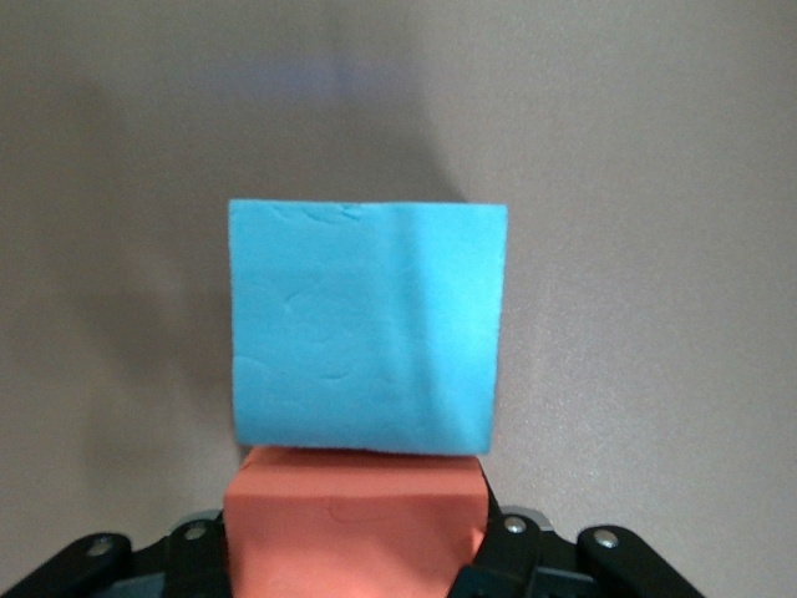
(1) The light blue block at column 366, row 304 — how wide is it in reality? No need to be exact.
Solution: 6 centimeters
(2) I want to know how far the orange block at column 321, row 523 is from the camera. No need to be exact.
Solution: 11 centimeters
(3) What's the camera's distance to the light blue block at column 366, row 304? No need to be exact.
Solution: 11 centimeters
